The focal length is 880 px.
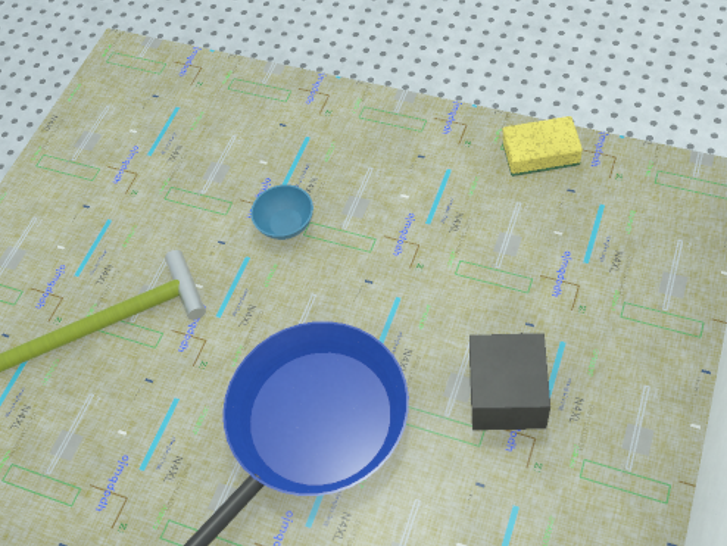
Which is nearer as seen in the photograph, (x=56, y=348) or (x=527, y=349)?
(x=527, y=349)

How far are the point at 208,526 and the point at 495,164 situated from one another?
2.227ft

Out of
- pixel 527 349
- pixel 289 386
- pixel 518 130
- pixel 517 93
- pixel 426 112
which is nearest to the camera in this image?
pixel 527 349

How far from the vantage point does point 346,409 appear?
1.164 metres

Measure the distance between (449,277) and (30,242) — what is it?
64.6cm

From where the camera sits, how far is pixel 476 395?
3.543 ft

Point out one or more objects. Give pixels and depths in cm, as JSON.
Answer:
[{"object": "bowl", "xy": [281, 212], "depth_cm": 134.3}, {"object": "sponge", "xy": [542, 146], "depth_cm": 131.3}, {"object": "hammer", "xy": [109, 317], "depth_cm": 125.6}, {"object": "pan", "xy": [305, 421], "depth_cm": 116.2}]

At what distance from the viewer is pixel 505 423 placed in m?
1.110

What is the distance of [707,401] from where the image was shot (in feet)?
3.675

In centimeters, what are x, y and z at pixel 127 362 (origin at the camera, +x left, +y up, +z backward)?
(33.0, -12.6, -124.1)

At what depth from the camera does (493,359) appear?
43.38 inches

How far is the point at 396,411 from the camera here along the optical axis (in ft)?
3.732

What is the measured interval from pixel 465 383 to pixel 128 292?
0.512 metres

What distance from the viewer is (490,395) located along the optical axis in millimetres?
1078

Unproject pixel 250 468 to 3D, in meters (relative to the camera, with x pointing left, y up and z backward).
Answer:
(0.140, -0.244, -1.100)

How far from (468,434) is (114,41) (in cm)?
95.7

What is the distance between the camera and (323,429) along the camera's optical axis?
3.786 ft

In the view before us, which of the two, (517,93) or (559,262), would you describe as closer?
(559,262)
